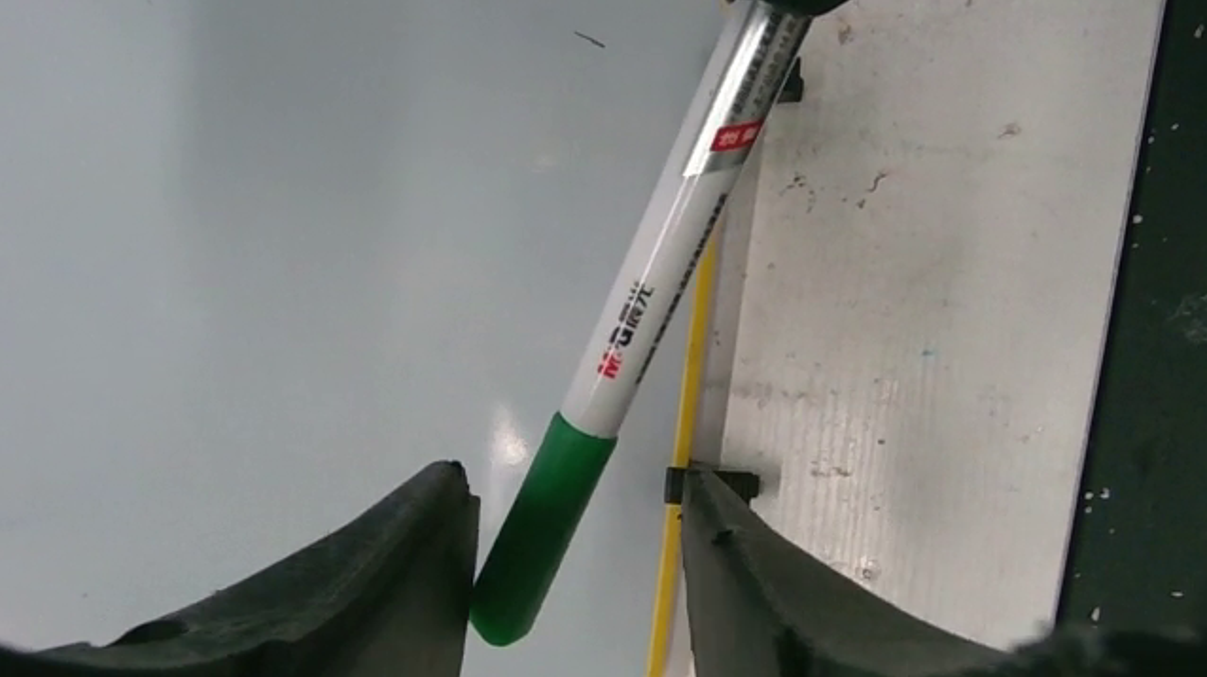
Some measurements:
Query: Do you know how wide the green cap is? Answer in a sentence.
Result: The real width of the green cap is roughly 0.011 m.
Query: The marker or the green cap, which one's closer? Answer in a sentence.
Result: Looking at the green cap and the marker, the camera sits closer to the marker.
Query: Taking depth into account, what's the distance between the green cap at x=568, y=462 and the marker at x=763, y=33? Answer in a sentence.
Result: The actual distance between the green cap at x=568, y=462 and the marker at x=763, y=33 is close to 0.066 m.
